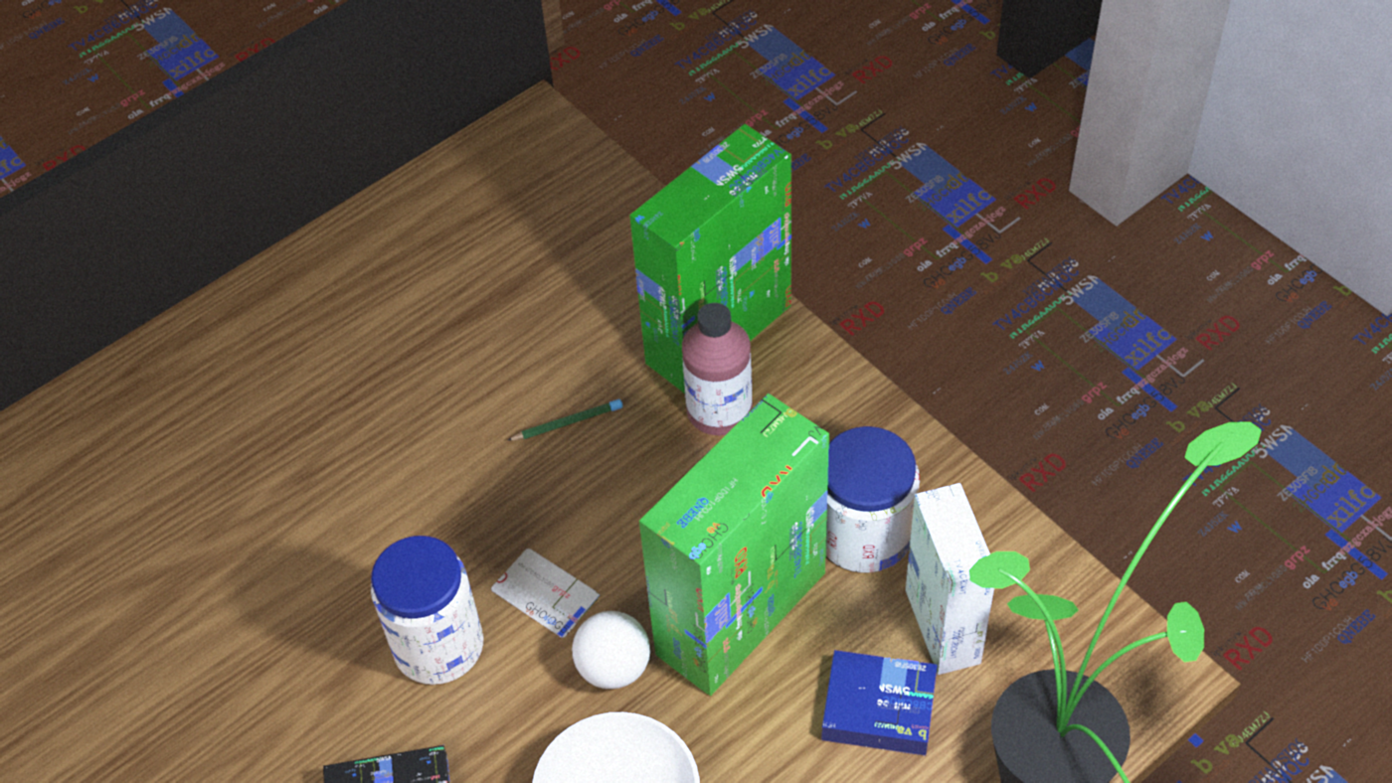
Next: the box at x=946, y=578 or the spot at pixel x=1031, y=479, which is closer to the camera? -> the box at x=946, y=578
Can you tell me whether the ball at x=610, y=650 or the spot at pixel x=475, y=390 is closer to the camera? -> the ball at x=610, y=650
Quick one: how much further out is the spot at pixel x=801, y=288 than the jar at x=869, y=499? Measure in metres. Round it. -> 1.3 meters
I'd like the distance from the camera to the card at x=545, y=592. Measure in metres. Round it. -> 1.7 meters
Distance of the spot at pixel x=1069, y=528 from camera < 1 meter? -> no
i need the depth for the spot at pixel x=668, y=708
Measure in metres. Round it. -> 1.6 meters
